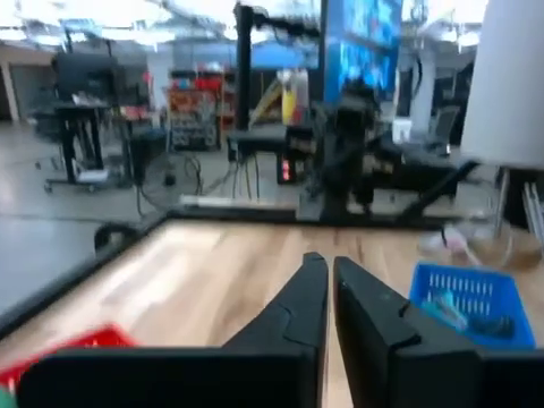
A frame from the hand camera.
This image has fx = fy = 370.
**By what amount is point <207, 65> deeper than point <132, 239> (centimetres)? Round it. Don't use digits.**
Three hundred thirty-seven centimetres

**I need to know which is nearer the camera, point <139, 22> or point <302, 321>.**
Point <302, 321>

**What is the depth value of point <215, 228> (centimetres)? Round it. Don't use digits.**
Seventy-seven centimetres

